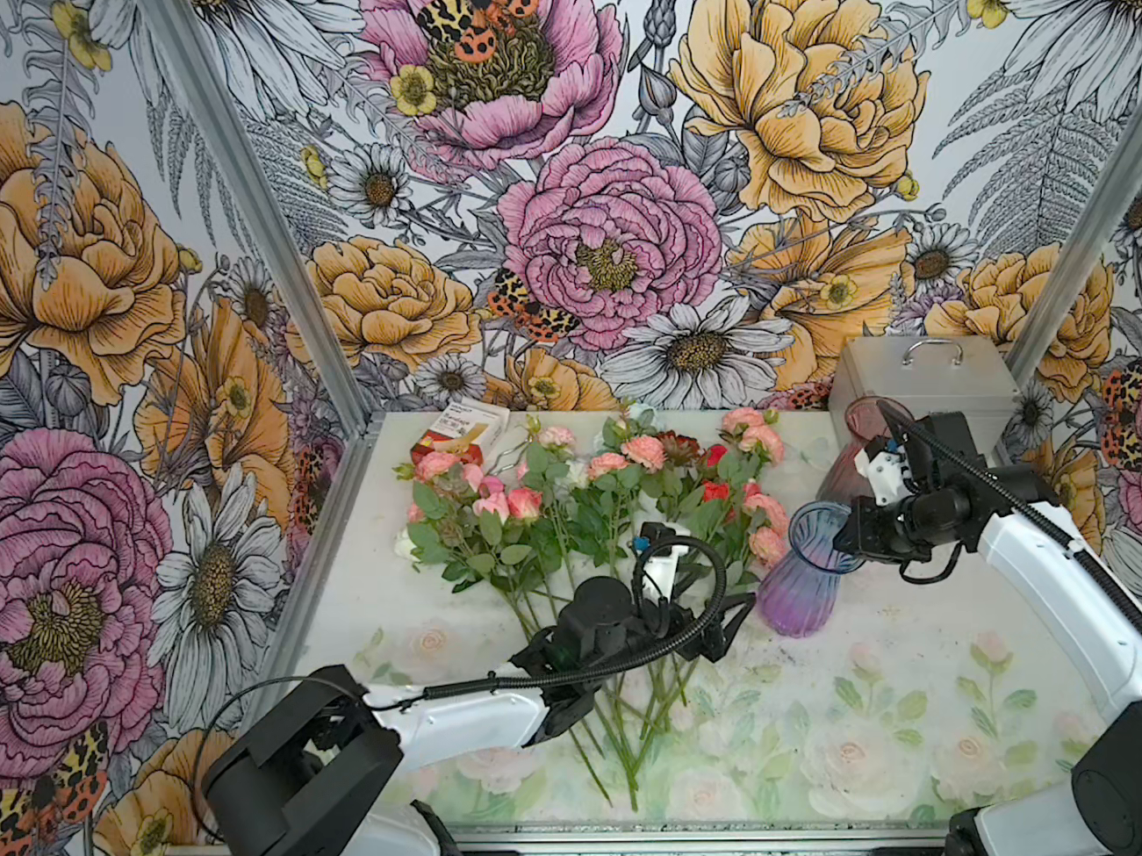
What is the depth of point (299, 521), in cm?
108.3
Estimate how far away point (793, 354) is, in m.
1.18
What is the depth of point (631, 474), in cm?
107.6
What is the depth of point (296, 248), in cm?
101.1
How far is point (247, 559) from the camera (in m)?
0.94
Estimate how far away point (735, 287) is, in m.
1.07
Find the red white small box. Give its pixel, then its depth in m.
(468, 428), 1.167 m
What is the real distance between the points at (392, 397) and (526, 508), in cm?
40.6
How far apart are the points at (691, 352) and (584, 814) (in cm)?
74.4
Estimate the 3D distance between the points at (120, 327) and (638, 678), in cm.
73.0
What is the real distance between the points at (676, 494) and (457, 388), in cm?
47.1
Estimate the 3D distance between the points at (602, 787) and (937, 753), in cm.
42.7
